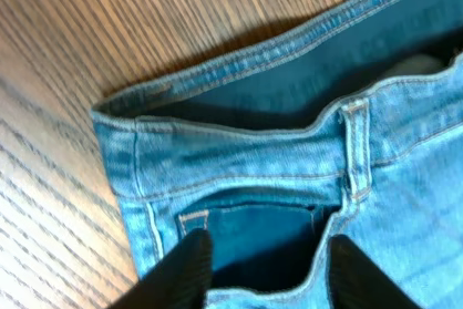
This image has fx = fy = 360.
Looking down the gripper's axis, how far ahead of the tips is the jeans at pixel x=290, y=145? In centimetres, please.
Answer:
7.6 centimeters
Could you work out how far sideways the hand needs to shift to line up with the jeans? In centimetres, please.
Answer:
1.0 centimeters right
